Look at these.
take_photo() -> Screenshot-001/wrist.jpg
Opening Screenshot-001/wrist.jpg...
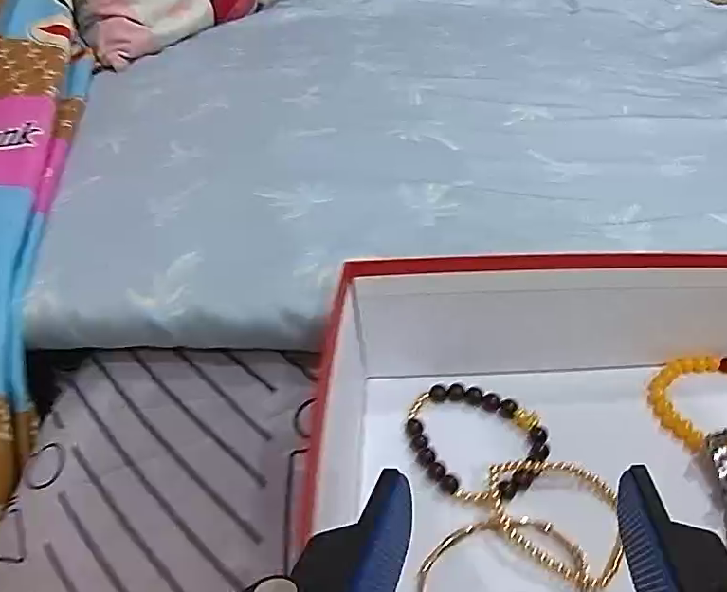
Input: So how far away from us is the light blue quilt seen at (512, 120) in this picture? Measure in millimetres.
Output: The camera sees the light blue quilt seen at (512, 120) at a depth of 410 millimetres.
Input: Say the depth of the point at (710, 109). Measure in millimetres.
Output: From where the picture was taken, the point at (710, 109) is about 443 millimetres away.
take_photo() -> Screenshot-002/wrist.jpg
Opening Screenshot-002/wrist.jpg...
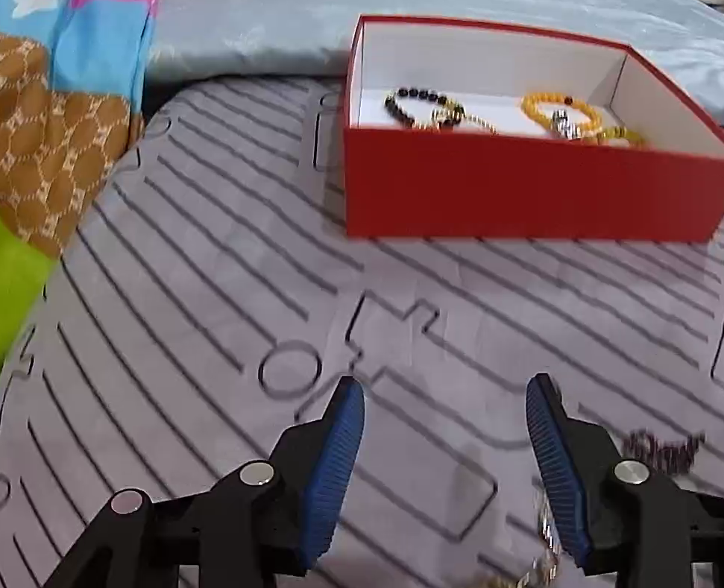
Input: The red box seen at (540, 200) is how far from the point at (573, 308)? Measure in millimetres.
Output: The red box seen at (540, 200) lies at a distance from the point at (573, 308) of about 56 millimetres.
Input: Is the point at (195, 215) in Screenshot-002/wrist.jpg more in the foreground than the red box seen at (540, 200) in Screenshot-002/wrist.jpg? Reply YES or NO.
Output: NO.
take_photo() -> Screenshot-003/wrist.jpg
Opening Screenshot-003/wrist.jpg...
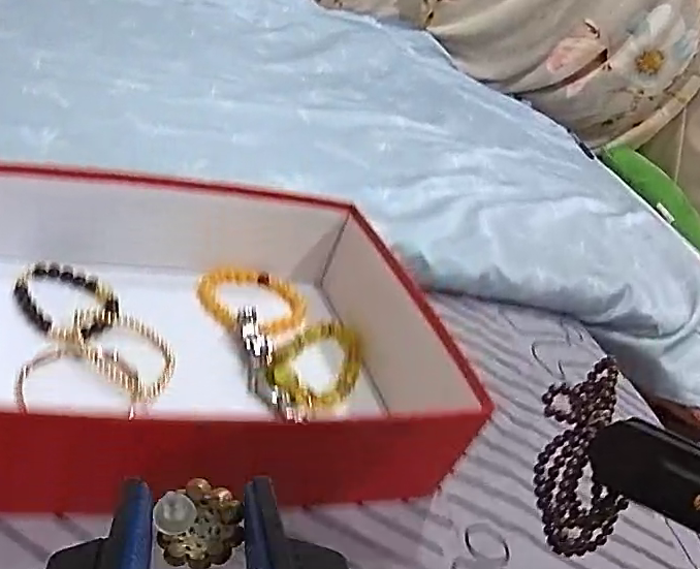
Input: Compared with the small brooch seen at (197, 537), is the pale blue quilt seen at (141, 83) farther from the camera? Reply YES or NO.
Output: YES.
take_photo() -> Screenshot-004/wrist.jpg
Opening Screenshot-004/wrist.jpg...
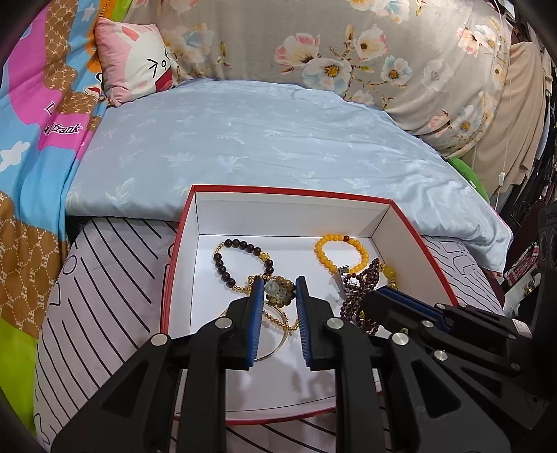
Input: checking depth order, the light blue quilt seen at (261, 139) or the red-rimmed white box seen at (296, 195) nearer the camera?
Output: Comparing how far the light blue quilt seen at (261, 139) and the red-rimmed white box seen at (296, 195) are from the camera, the nearer is the red-rimmed white box.
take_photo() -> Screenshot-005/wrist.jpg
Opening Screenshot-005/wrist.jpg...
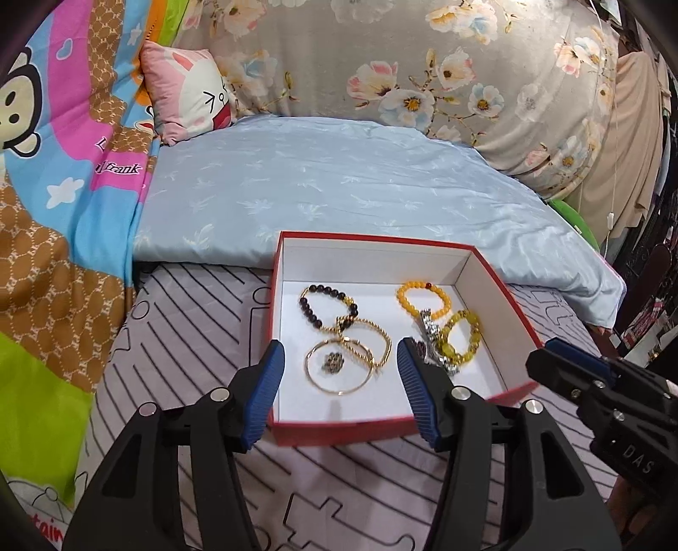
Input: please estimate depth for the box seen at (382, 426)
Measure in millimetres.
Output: By my estimate, the box seen at (382, 426) is 131 millimetres from the camera.
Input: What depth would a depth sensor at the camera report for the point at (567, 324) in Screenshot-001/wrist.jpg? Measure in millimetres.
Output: The point at (567, 324) in Screenshot-001/wrist.jpg lies at roughly 242 millimetres from the camera.
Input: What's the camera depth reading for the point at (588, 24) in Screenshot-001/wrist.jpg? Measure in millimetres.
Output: Along the camera's viewing axis, the point at (588, 24) in Screenshot-001/wrist.jpg is 689 millimetres out.
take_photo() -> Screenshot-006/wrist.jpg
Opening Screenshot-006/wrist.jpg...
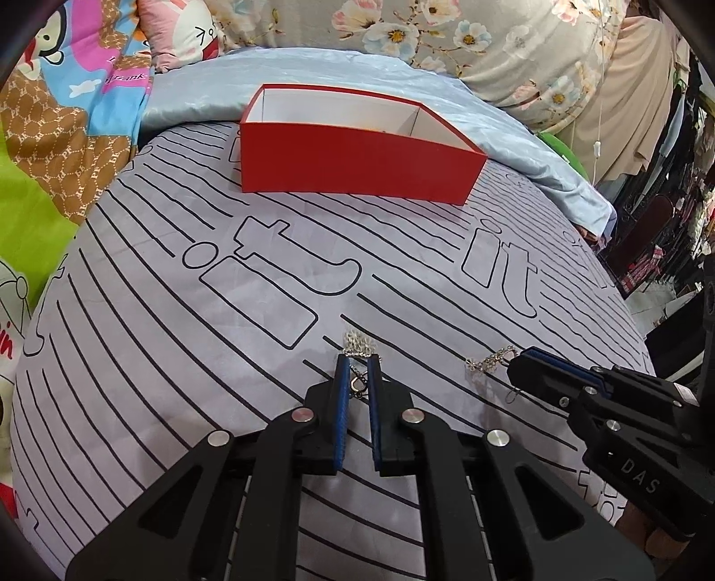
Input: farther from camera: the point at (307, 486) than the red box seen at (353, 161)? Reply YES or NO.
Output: NO.
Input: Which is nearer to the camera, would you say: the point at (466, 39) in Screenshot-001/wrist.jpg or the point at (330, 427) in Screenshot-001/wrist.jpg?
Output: Of the point at (466, 39) in Screenshot-001/wrist.jpg and the point at (330, 427) in Screenshot-001/wrist.jpg, the shallower in depth is the point at (330, 427) in Screenshot-001/wrist.jpg.
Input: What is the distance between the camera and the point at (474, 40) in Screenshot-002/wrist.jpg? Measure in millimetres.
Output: The distance between the lens and the point at (474, 40) in Screenshot-002/wrist.jpg is 309 millimetres.
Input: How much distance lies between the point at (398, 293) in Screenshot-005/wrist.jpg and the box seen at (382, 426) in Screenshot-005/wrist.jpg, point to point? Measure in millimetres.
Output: The point at (398, 293) in Screenshot-005/wrist.jpg and the box seen at (382, 426) in Screenshot-005/wrist.jpg are 182 millimetres apart.
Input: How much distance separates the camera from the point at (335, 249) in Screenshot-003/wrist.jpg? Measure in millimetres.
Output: The camera sees the point at (335, 249) in Screenshot-003/wrist.jpg at a depth of 427 millimetres.
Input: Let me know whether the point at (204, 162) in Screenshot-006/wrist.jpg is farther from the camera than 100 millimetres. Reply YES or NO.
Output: YES.
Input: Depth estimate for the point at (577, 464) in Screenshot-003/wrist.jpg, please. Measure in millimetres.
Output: Measured from the camera, the point at (577, 464) in Screenshot-003/wrist.jpg is 170 millimetres away.
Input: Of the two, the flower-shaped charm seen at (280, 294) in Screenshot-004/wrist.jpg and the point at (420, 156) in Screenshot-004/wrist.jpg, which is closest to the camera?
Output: Of the flower-shaped charm seen at (280, 294) in Screenshot-004/wrist.jpg and the point at (420, 156) in Screenshot-004/wrist.jpg, the lower depth value goes to the flower-shaped charm seen at (280, 294) in Screenshot-004/wrist.jpg.
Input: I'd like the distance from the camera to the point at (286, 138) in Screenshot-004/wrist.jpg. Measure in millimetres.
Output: The range from the camera to the point at (286, 138) in Screenshot-004/wrist.jpg is 382 millimetres.
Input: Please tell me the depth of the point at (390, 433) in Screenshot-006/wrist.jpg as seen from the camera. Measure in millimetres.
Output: The camera is separated from the point at (390, 433) in Screenshot-006/wrist.jpg by 73 millimetres.
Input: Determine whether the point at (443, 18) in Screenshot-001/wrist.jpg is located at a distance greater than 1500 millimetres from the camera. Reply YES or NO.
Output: NO.
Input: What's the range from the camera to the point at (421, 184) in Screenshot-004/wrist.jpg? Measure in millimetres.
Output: The camera sees the point at (421, 184) in Screenshot-004/wrist.jpg at a depth of 390 millimetres.
